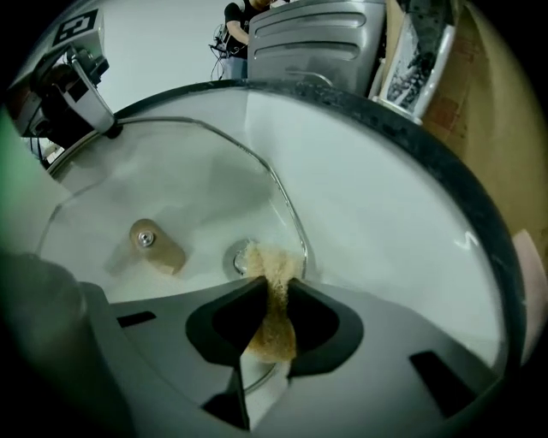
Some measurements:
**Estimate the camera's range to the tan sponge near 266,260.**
0.106 meters

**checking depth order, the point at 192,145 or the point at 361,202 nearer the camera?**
The point at 361,202

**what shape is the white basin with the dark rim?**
rounded, like a bowl

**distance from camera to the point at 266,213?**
0.183 meters

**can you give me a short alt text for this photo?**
a gripper holds a tan sponge over a white basin with a dark rim.

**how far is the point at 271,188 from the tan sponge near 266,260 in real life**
0.108 meters

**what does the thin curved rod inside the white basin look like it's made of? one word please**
metal

